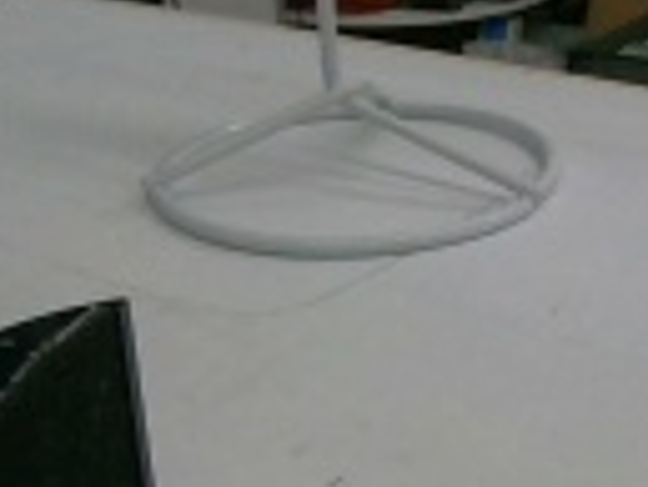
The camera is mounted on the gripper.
Query: How far are the point at (x=529, y=183) and the point at (x=318, y=238) from each other in mm?
Result: Around 71 mm, point to point.
Query: Is the separation between the point at (x=504, y=7) and the camera under 6200 mm?
Result: Yes.
Query: Do you think the point at (x=409, y=133) or the point at (x=178, y=474) is closer to the camera?
Result: The point at (x=178, y=474), it seems.
Query: Is the point at (x=529, y=183) more than 800 mm from where the picture was taken?
Result: No.
Query: Please tell me the depth of the point at (x=318, y=238) as seen from the camera. Measure in mm.
Result: The camera is 338 mm from the point at (x=318, y=238).
Query: Is the point at (x=540, y=203) more than 800 mm from where the picture was taken?
Result: No.
Query: What's the z-distance of the point at (x=17, y=173) from the camera in mm?
Result: 409 mm.
Query: Using depth, how far is the point at (x=504, y=7) from the point at (x=17, y=173) in mm?
Result: My estimate is 2244 mm.
